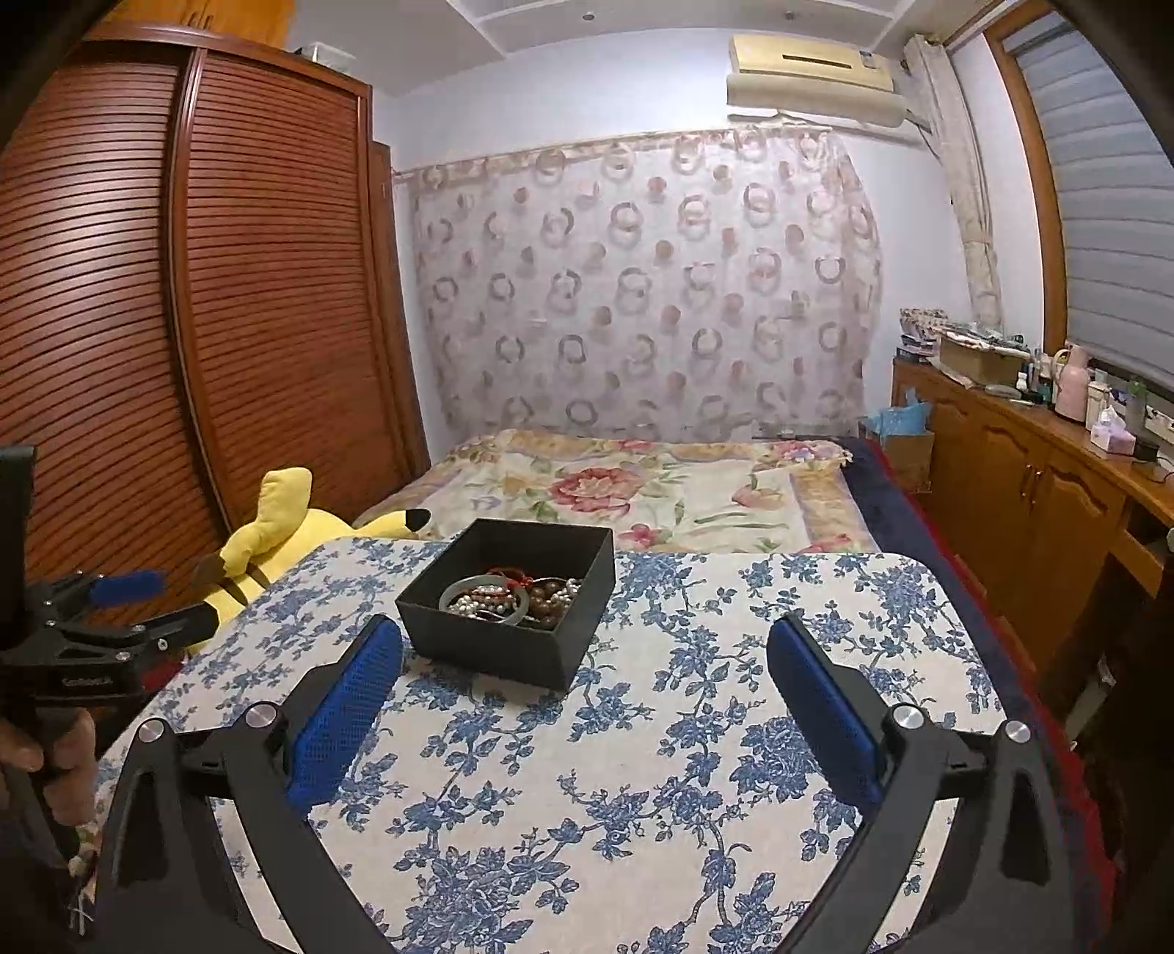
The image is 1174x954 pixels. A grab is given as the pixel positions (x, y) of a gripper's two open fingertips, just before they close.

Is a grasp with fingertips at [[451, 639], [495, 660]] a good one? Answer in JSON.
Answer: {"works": false, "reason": "too_narrow"}

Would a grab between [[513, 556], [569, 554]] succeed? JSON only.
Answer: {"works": false, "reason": "too_narrow"}

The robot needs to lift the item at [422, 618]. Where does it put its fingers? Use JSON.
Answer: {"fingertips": [[557, 616], [617, 621]]}

